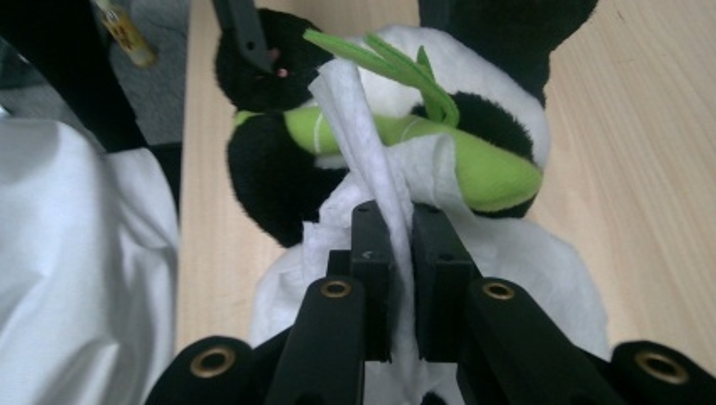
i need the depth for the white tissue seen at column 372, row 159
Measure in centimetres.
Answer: about 9 cm
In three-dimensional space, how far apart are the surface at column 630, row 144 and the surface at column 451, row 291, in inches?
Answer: about 10 in
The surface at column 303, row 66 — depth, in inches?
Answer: about 6 in
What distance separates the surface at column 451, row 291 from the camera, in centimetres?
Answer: about 7 cm
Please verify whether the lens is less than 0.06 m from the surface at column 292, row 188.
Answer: no
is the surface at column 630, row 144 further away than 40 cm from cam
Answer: no
